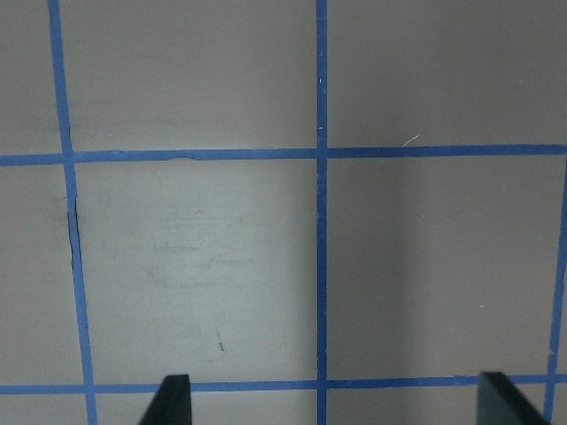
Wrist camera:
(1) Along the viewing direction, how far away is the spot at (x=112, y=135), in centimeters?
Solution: 45 cm.
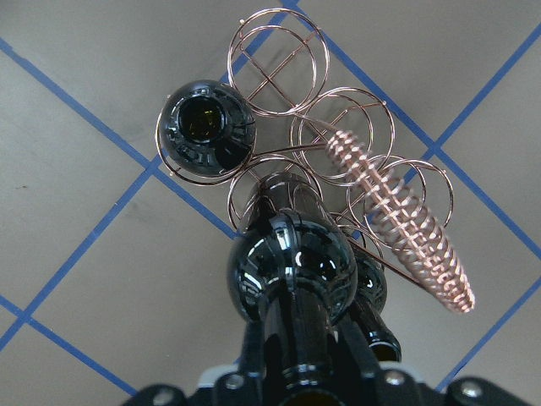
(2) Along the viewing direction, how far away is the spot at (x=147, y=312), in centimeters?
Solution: 48 cm.
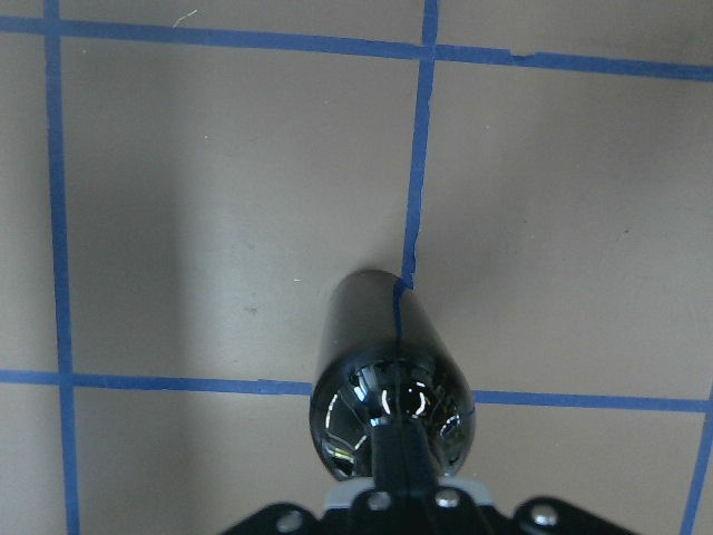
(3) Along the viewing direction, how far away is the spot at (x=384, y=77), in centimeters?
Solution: 34 cm.
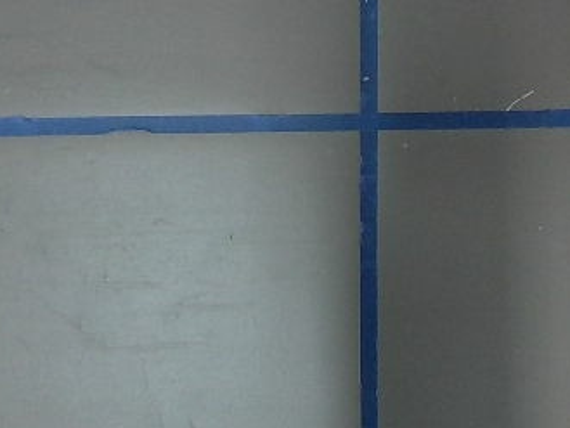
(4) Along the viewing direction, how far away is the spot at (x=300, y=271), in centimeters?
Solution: 46 cm.
